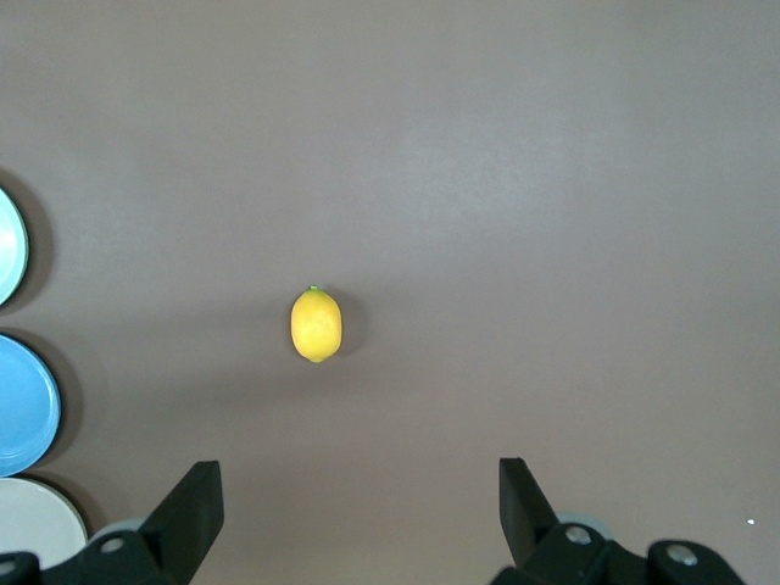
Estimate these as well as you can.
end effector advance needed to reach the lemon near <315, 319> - 0.387 m
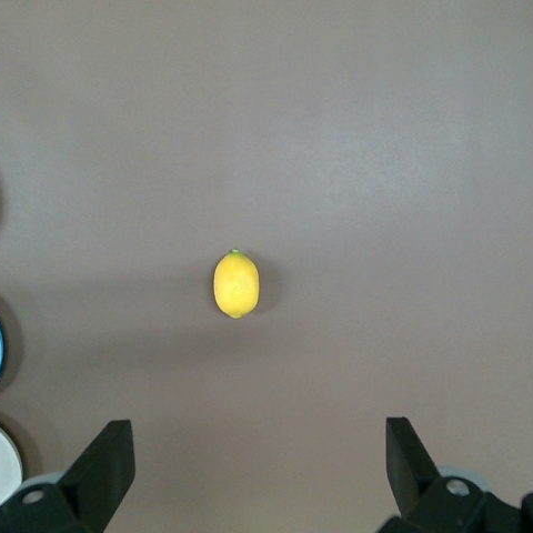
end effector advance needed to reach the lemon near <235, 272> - 0.399 m
